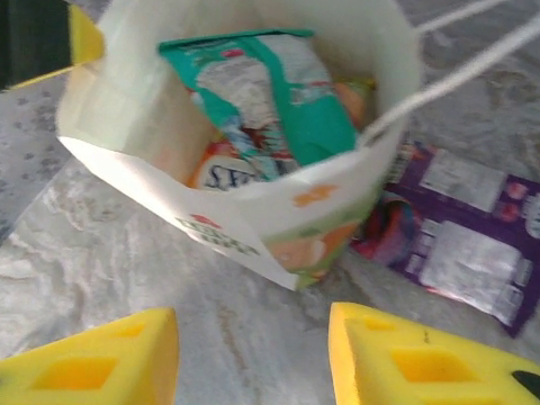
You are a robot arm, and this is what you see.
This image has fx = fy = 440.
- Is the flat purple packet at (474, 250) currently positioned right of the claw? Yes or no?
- yes
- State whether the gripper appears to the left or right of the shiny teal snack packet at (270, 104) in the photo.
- left
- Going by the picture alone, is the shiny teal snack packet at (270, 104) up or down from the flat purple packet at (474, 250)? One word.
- up
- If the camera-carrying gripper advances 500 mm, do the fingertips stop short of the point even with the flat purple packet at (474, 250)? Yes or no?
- no
